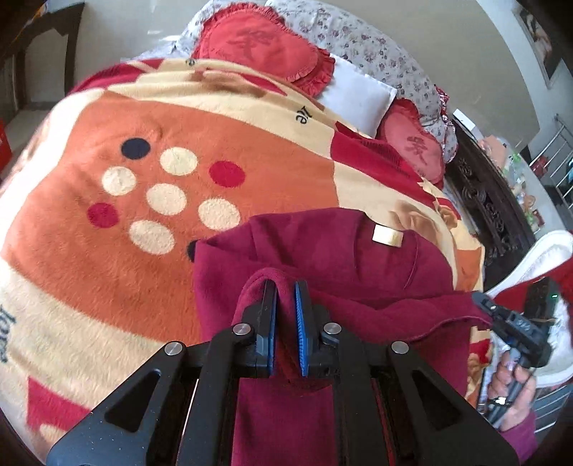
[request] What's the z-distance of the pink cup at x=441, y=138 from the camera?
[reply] I can't find the pink cup in this picture.
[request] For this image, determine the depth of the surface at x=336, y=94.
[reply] 22.0 in.
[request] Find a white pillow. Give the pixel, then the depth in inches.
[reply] x=358, y=97, 22.9 in
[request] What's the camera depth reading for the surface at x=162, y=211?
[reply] 7.0 in, roughly.
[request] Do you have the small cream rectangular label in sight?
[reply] Yes
